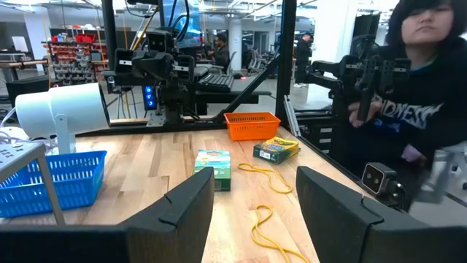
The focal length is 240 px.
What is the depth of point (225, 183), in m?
0.436
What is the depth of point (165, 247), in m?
0.050
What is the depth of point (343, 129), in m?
0.891
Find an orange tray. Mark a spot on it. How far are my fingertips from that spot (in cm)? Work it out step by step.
Where the fingertips would meet: pixel (257, 175), depth ~ 11.0 cm
Orange tray: pixel (250, 125), depth ~ 67.6 cm
Ahead = object depth - fingertip depth = 67.6 - 11.0 = 56.6 cm
Right of the fingertips ~ 3.3 cm
Down from the fingertips ~ -4.3 cm
Distance = sqrt(ahead**2 + right**2 + down**2) = sqrt(56.6**2 + 3.3**2 + (-4.3)**2) = 56.9 cm
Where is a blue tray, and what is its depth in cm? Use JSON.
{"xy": [76, 168], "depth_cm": 45.2}
